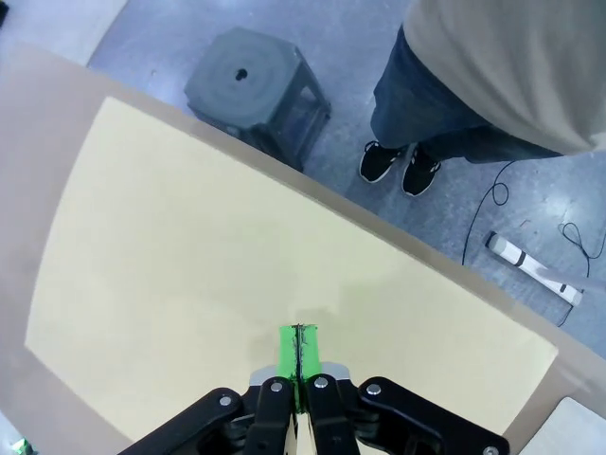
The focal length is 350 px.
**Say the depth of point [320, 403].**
Somewhere near 9cm.

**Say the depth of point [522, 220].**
Somewhere near 101cm.

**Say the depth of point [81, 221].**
Somewhere near 20cm.

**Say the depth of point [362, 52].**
Somewhere near 107cm.

